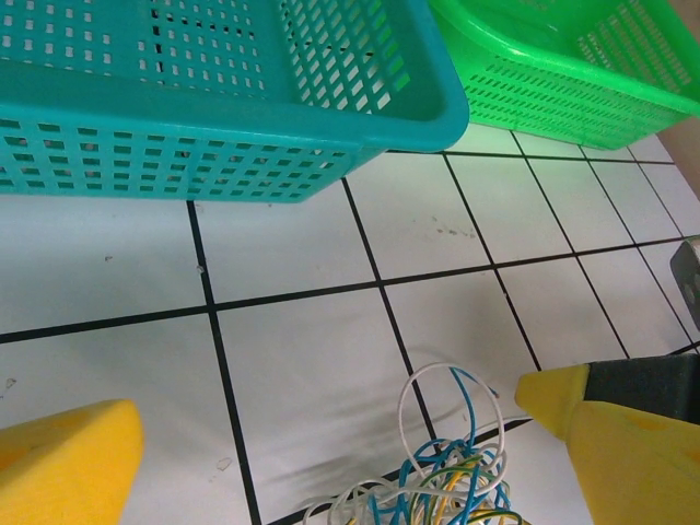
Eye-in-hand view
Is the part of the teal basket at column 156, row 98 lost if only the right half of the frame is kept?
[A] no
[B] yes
[B] yes
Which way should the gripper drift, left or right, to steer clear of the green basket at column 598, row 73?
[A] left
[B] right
[A] left
